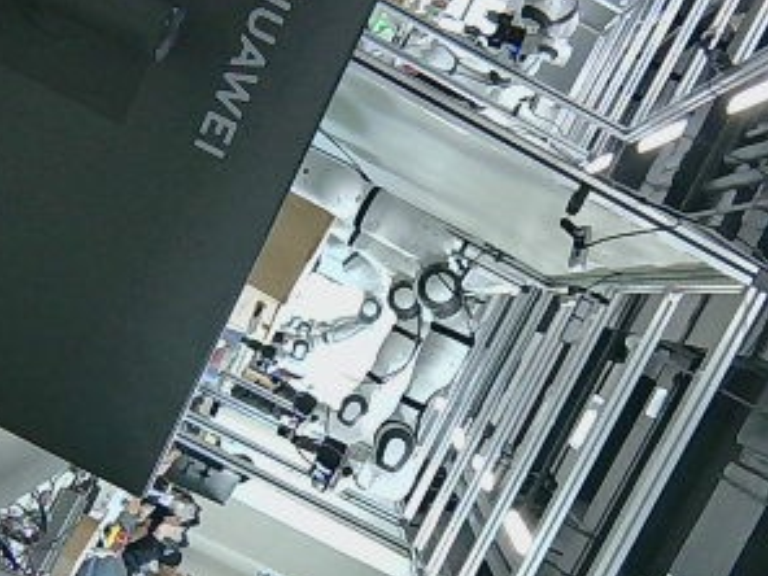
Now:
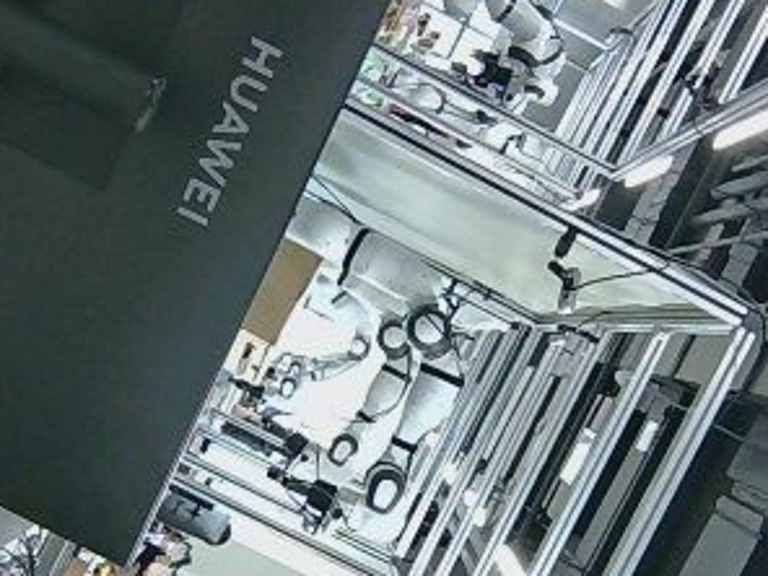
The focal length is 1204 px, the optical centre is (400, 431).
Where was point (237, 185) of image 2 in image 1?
[253, 119]
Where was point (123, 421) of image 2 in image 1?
[140, 353]
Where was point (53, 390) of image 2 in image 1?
[71, 322]
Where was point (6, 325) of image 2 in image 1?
[25, 257]
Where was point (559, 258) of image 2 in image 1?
[570, 215]
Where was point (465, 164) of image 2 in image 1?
[478, 120]
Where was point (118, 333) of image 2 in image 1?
[135, 265]
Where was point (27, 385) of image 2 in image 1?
[45, 316]
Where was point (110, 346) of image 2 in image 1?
[127, 278]
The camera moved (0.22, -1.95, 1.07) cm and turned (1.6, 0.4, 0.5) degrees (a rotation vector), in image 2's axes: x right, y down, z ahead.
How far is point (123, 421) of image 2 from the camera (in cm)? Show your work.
Same point in image 1: (140, 353)
Lens distortion: small
With the camera's turn undone = (140, 353) rotated by (-1.6, -0.4, -0.5) degrees = (131, 389)
Shift in y = 389 - 421 = -32 px
Pixels from centre = 389 - 431 = -42 px
Depth = (focal length × move down - pixels from centre × move ahead) / shift = (1204 × (-1.95) - (-42) × 1.07) / (-32) = (-2347.8 - (-44.94)) / (-32) = -2302.86 / (-32) = 72.0 cm
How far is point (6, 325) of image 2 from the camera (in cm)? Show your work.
Same point in image 1: (25, 257)
Lens distortion: small
With the camera's turn undone = (25, 257) rotated by (-1.6, -0.4, -0.5) degrees = (16, 294)
Shift in y = 294 - 325 = -31 px
Pixels from centre = 294 - 431 = -137 px
Depth = (focal length × move down - pixels from centre × move ahead) / shift = (1204 × (-1.95) - (-137) × 1.07) / (-31) = (-2347.8 - (-146.59)) / (-31) = -2201.21 / (-31) = 71.0 cm
